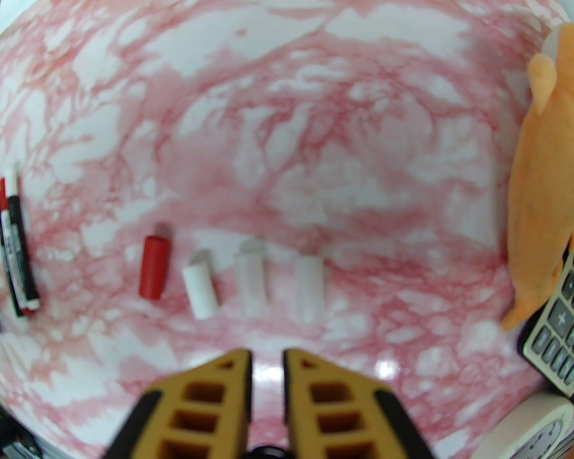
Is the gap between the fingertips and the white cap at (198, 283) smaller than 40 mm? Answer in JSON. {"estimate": false}
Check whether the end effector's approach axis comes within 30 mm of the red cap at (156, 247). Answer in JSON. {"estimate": false}
